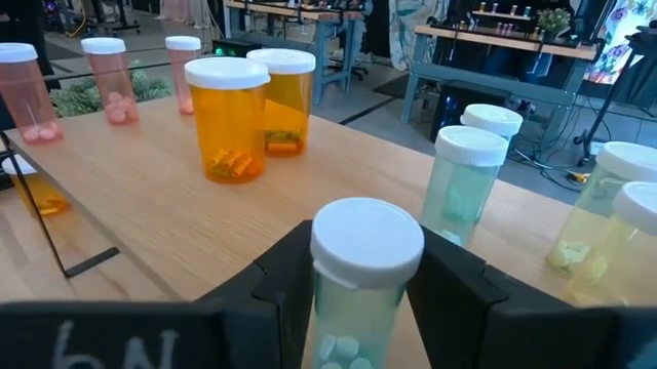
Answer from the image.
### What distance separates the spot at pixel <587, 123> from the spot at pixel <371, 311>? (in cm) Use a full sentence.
The distance from the spot at pixel <587, 123> to the spot at pixel <371, 311> is 437.4 cm.

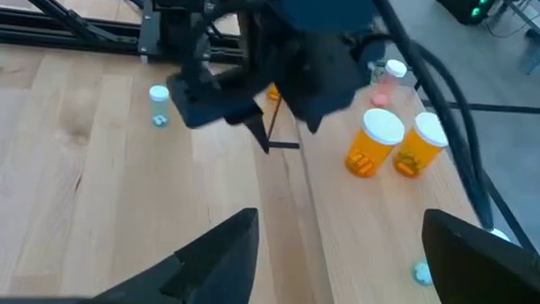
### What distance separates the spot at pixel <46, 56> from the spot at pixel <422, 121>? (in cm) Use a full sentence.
The distance from the spot at pixel <46, 56> to the spot at pixel <422, 121> is 61.2 cm.

